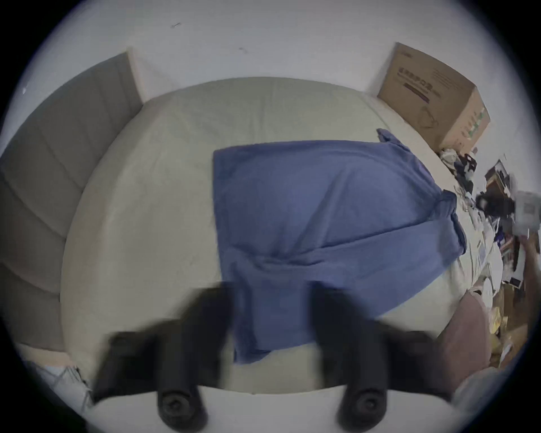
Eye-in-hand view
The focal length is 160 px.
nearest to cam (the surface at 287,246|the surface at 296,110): the surface at 287,246
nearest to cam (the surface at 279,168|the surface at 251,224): the surface at 251,224
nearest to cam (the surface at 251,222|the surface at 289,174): the surface at 251,222
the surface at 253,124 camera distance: 38.6 cm
